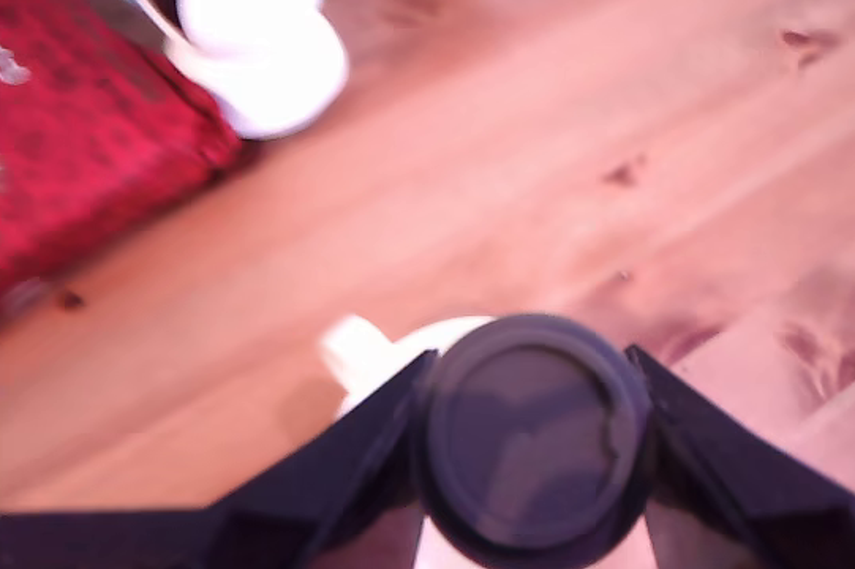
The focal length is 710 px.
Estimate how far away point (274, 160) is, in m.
0.345
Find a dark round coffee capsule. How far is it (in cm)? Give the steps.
Location: (531, 459)
Edge pixels: (413, 445), (648, 445)
Size in the image = 648 − 413 = 235 px
True size ≈ 3.1 cm
Distance from the camera = focal length × true size ÷ size in the image = 710 × 3.1 ÷ 235 = 9.4 cm
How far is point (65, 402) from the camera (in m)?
0.279
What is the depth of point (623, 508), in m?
0.092
